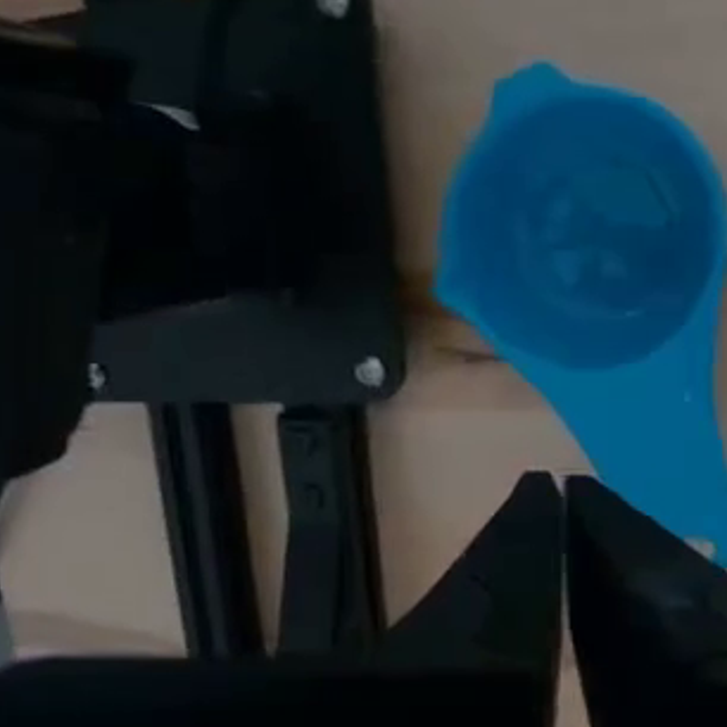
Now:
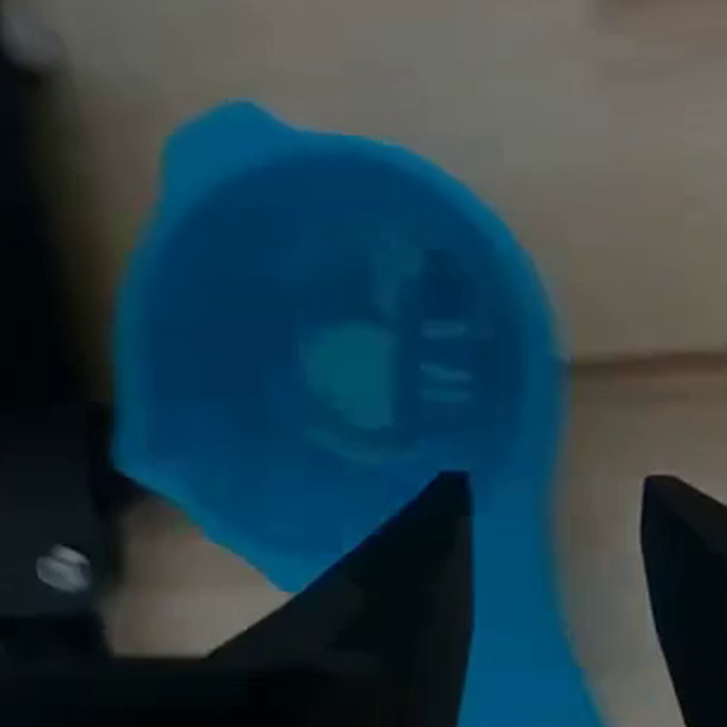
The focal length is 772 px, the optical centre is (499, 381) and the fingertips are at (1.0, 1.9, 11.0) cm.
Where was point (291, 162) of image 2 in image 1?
[573, 102]
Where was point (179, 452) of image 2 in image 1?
[474, 290]
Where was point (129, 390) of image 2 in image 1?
[447, 244]
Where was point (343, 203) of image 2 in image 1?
[596, 135]
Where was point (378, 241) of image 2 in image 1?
[613, 163]
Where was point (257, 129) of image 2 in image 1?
[552, 80]
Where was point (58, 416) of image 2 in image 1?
[377, 270]
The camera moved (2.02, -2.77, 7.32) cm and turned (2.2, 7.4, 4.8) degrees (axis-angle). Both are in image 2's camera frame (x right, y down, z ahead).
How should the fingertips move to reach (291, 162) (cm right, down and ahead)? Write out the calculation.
Same point in image 1: (573, 102)
Lens distortion: small
With the camera's turn undone = (573, 102) rotated by (-2.2, -7.4, -4.8) degrees = (451, 135)
Shift in x = 451 - 291 = 160 px
Pixels from centre = 451 - 499 = -48 px
Depth = (focal length · move right - pixels from centre · move ahead) / shift = (772 · 2.02 - (-48) · 7.32) / 160 = (1559.44 - (-351.36)) / 160 = 1910.8 / 160 = 11.9 cm
Right of the camera = (x - centre x) · depth / focal length = (291 - 499) · 11.9 / 772 = -3.2 cm
Down from the camera = (y - centre y) · depth / focal length = (162 - 381) · 11.9 / 772 = -3.4 cm
From the fingertips = (right, down, depth) - fingertips = (-3.2, -3.4, 11.9) - (1.0, 1.9, 11.0) = (-4.2, -5.3, 0.9) cm
Would closing now pinch that exact spot? no
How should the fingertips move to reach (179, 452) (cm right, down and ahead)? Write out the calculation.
Same point in image 1: (474, 290)
Lens distortion: small
With the camera's turn undone = (474, 290) rotated by (-2.2, -7.4, -4.8) degrees = (367, 326)
Shift in x = 367 - 179 = 188 px
Pixels from centre = 367 - 499 = -132 px
Depth = (focal length · move right - pixels from centre · move ahead) / shift = (772 · 2.02 - (-132) · 7.32) / 188 = (1559.44 - (-966.24)) / 188 = 2525.68 / 188 = 13.4 cm
Right of the camera = (x - centre x) · depth / focal length = (179 - 499) · 13.4 / 772 = -5.6 cm
Down from the camera = (y - centre y) · depth / focal length = (452 - 381) · 13.4 / 772 = 1.2 cm
From the fingertips = (right, down, depth) - fingertips = (-5.6, 1.2, 13.4) - (1.0, 1.9, 11.0) = (-6.6, -0.7, 2.4) cm
Would closing now pinch that exact spot? no
